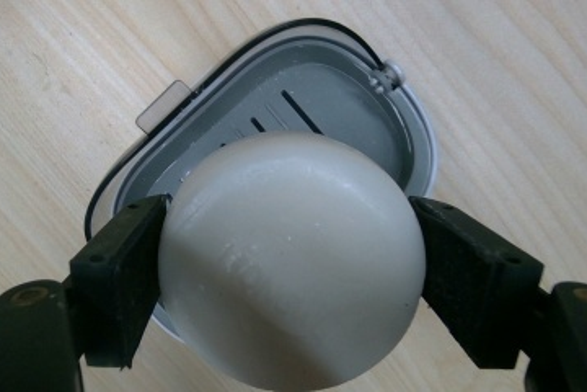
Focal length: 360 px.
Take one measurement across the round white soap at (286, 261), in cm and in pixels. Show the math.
Actual size: about 5.9 cm
Edge pixels: (160, 261), (424, 261)
Size in the image = 424 - 160 = 264 px
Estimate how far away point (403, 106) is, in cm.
15.9
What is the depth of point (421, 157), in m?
0.165
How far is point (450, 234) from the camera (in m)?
0.078
